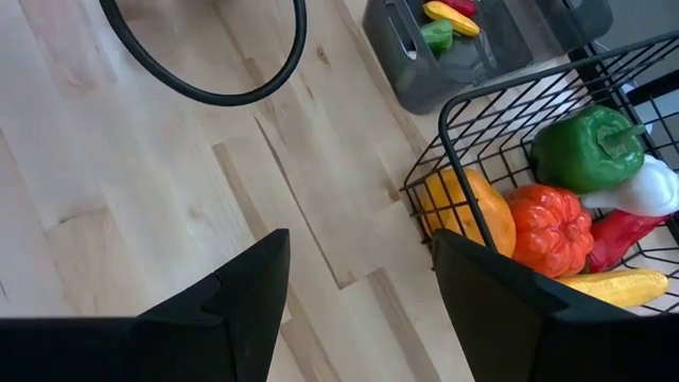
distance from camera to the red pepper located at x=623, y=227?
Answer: 0.318 meters
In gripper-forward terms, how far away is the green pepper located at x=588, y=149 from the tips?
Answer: 0.182 meters
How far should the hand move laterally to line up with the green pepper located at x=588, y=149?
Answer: right 0.197 meters
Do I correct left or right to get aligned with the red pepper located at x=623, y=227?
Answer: right
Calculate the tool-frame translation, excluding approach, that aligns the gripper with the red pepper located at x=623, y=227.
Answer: right 0.256 meters, then down 0.090 meters
